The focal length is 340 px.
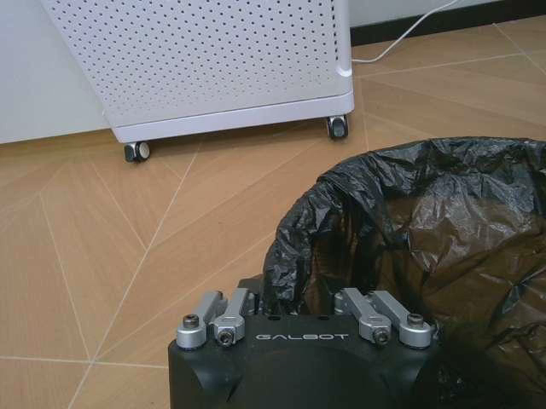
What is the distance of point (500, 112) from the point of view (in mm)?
682

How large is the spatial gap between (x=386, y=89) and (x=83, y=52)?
690 mm

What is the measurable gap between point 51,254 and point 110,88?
1.182 ft

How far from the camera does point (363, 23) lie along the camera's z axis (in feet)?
3.418

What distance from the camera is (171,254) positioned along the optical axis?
23.17 inches

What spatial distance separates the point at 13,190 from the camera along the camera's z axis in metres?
0.862

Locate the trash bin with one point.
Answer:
(426, 231)

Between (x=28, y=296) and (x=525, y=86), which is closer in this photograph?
(x=28, y=296)

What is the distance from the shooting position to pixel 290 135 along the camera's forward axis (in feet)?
2.573

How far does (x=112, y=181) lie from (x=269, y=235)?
45.2 centimetres

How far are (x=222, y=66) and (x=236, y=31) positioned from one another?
0.236ft

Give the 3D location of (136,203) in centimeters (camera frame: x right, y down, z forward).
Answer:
(-29.5, -1.5, 71.3)

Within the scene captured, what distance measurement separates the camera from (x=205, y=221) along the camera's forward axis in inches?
24.83

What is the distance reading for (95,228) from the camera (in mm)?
681

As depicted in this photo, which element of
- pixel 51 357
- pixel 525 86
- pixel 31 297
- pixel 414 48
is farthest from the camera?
pixel 414 48

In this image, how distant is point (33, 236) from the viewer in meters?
0.707

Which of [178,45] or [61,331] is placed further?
[178,45]

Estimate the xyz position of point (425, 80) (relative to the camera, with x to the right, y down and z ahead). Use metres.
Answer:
(0.380, -0.327, 0.840)
